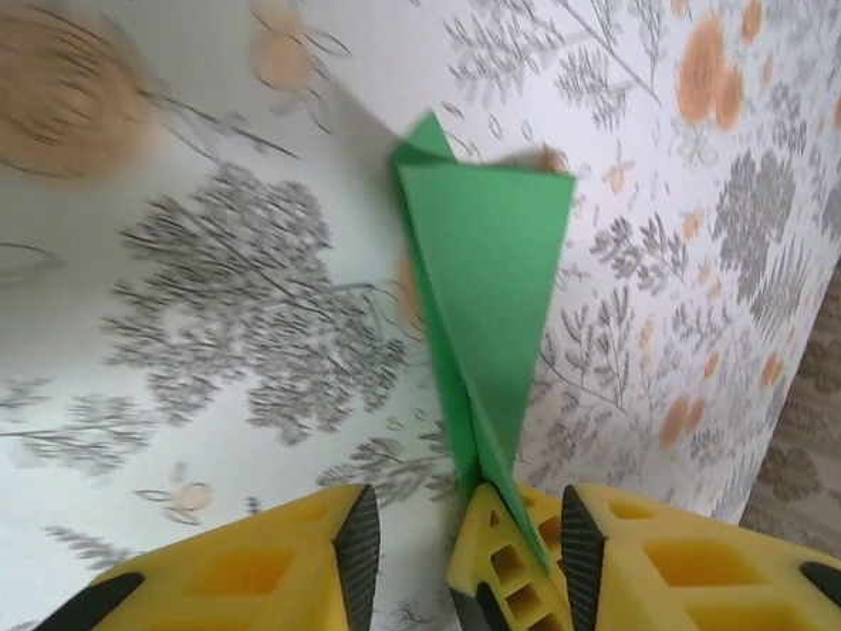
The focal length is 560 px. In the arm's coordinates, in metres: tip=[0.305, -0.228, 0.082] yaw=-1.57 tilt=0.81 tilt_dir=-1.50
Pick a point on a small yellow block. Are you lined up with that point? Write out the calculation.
Small yellow block: at (500, 569)
Spot straight below the gripper: (269, 374)
Error right in the image ≈ 0.055 m
Error up in the image ≈ -0.089 m
Image right, in the arm's axes = (cos(yaw), sin(yaw)) = (cos(-1.57), sin(-1.57)) = (0.001, -1.000)
Image up, in the arm's axes = (-sin(yaw), cos(yaw)) = (1.000, 0.001)
Move = error right × image right + error up × image up = 0.055 × (0.001, -1.000) + (-0.089) × (1.000, 0.001) = (-0.089, -0.055) m
Goal = tip + move = (0.305, -0.228) + (-0.089, -0.055) = (0.216, -0.283) m
Length of the move = √((-0.089)² + (-0.055)²) = 0.105 m
Lined up (within 0.02 m)? 0.105 ≥ 0.02, so no
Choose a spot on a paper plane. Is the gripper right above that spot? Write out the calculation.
Paper plane: at (486, 279)
Spot straight below the gripper: (269, 374)
Error right in the image ≈ 0.075 m
Error up in the image ≈ 0.006 m
Image right, in the arm's axes = (cos(yaw), sin(yaw)) = (cos(-1.57), sin(-1.57)) = (0.001, -1.000)
Image up, in the arm's axes = (-sin(yaw), cos(yaw)) = (1.000, 0.001)
Move = error right × image right + error up × image up = 0.075 × (0.001, -1.000) + 0.006 × (1.000, 0.001) = (0.006, -0.075) m
Goal = tip + move = (0.305, -0.228) + (0.006, -0.075) = (0.311, -0.303) m
Length of the move = √(0.006² + (-0.075)²) = 0.075 m
Lined up (within 0.02 m)? 0.075 ≥ 0.02, so no
